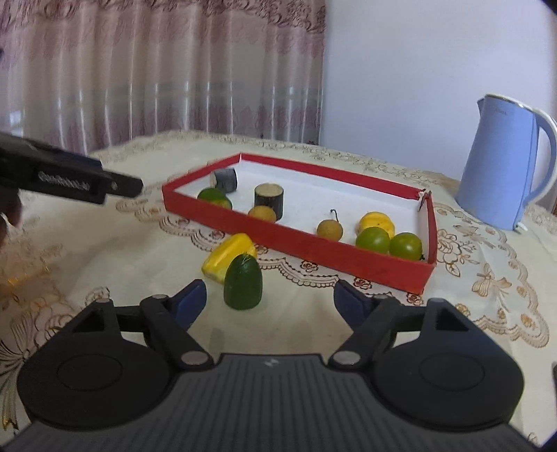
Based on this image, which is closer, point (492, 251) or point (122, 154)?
point (492, 251)

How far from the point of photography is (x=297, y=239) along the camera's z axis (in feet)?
0.774

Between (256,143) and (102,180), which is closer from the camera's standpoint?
(102,180)

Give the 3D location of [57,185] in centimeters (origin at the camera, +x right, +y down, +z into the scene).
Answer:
(-12.5, -2.1, 11.3)

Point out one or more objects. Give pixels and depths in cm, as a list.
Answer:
- red tray (296, 240): 23.8 cm

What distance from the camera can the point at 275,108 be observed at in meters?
1.235

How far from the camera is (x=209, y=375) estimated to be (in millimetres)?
50

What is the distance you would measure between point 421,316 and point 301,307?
127mm

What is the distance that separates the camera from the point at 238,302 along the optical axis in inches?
7.29

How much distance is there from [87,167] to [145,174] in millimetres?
337

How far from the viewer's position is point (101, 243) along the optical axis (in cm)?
24.7

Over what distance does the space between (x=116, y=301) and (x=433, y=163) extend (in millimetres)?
1198

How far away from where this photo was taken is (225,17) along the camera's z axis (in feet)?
2.746

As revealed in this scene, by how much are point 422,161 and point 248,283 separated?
3.680 feet

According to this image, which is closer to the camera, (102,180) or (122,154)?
(102,180)

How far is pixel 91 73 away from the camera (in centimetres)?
63.2

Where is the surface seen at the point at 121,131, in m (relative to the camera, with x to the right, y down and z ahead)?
(-0.560, -0.335, 0.824)

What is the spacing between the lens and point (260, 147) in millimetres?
634
